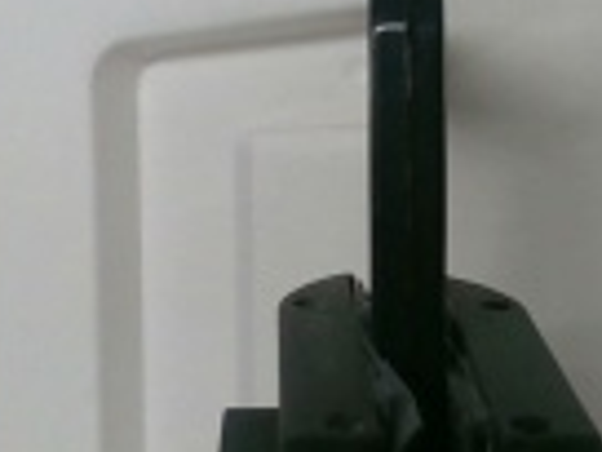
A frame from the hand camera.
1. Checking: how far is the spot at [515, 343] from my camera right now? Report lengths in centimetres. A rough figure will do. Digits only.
9
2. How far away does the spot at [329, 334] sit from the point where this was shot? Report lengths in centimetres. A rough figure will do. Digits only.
9
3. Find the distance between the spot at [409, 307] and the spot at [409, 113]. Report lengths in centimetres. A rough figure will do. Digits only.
2
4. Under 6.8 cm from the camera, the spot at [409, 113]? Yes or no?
No.
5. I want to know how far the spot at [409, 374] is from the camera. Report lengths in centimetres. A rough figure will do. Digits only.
9
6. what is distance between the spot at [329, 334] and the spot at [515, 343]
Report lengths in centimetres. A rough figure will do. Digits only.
2
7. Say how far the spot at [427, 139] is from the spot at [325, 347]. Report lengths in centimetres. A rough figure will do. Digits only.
2
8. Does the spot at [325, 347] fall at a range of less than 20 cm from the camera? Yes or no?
Yes.
